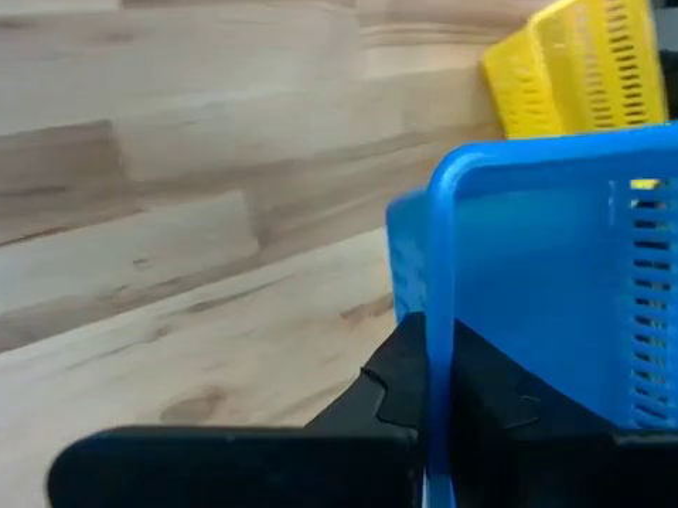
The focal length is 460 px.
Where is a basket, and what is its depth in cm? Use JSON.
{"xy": [573, 68], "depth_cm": 35.6}
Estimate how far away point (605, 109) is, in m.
0.361
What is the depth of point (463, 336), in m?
0.091
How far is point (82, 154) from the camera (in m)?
0.203
